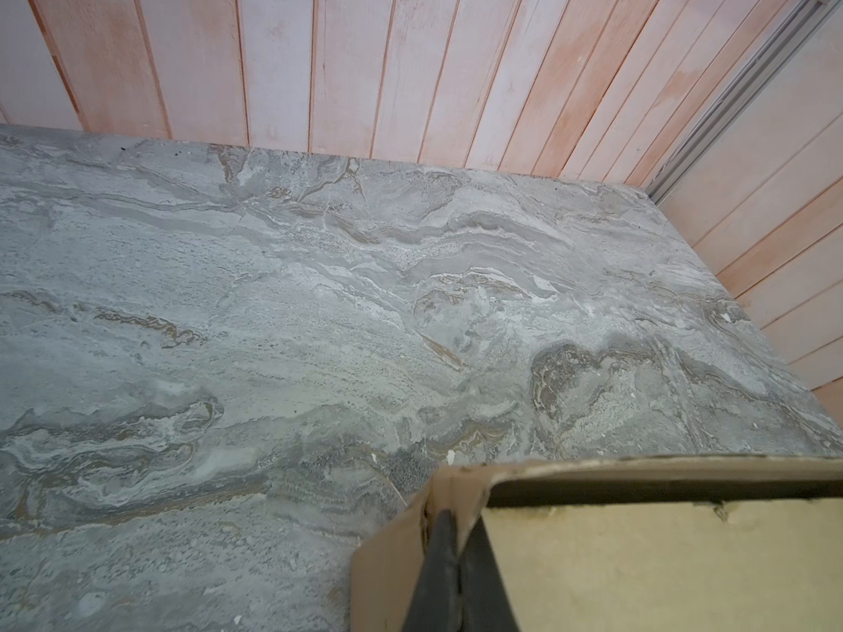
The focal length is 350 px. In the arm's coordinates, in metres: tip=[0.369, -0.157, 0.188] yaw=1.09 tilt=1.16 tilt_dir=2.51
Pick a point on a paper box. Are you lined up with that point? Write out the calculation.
Paper box: pixel (674, 559)
Spot straight below the gripper: (454, 530)
Error right in the image ≈ 0.081 m
Error up in the image ≈ -0.003 m
Image right, in the arm's axes = (cos(yaw), sin(yaw)) = (cos(1.09), sin(1.09)) = (0.462, 0.887)
Image up, in the arm's axes = (-sin(yaw), cos(yaw)) = (-0.887, 0.462)
Move = error right * image right + error up * image up = 0.081 * (0.462, 0.887) + (-0.003) * (-0.887, 0.462) = (0.040, 0.070) m
Goal = tip + move = (0.369, -0.157) + (0.040, 0.070) = (0.409, -0.087) m
Distance to move = sqrt(0.040^2 + 0.070^2) = 0.081 m
Lined up (within 0.02 m)? 0.081 >= 0.02, so no
